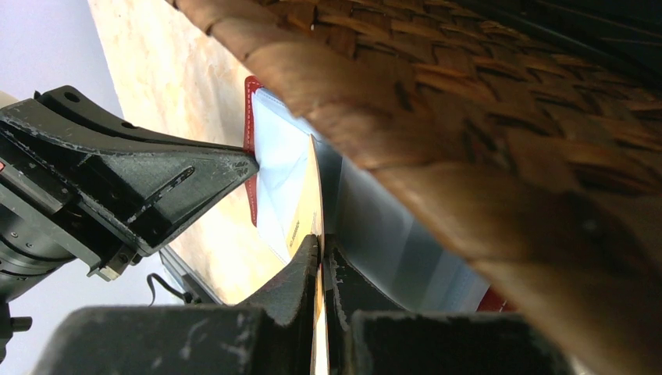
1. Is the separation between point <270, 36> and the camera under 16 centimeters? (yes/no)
Yes.
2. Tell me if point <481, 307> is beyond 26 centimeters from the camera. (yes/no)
No.
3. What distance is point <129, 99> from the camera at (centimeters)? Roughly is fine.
48
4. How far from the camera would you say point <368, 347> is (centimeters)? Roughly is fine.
3
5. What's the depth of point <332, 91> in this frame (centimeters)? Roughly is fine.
7
